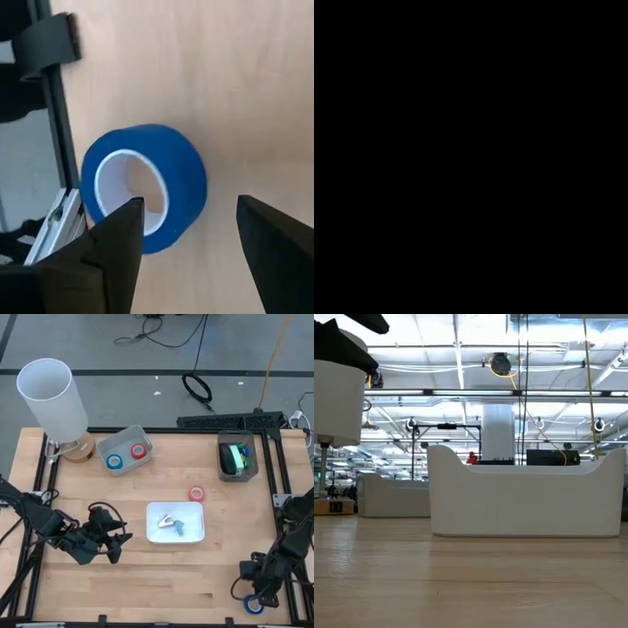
what's the side-to-side gap from the fingers to the black frame rail at <52, 131> Best guess: 85 mm to the left.
Verify: TCP axis passes within 10 mm of the blue tape roll at <144, 186>. (yes/no) no
Find the gripper-frame vertical offset from the pointing axis to the black frame rail at <52, 131>. Approximately 7 mm up.
If the gripper moves 80 mm in the direction it points, is it still short of the blue tape roll at <144, 186>, or not? (yes/no) no
Advance the TCP 64 mm along its approach direction: would it remain short of the black frame rail at <52, 131>? (yes/no) yes
